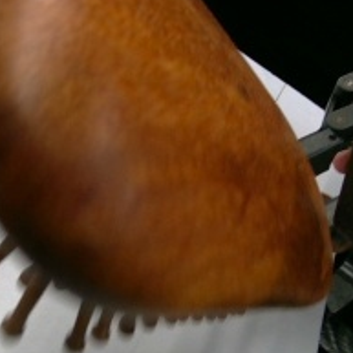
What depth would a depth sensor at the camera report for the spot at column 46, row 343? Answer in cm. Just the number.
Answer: 19.5
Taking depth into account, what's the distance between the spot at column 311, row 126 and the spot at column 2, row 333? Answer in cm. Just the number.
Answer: 41.7
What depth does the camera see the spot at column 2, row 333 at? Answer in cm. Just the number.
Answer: 18.3
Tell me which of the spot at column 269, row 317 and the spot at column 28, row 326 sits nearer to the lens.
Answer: spot at column 28, row 326
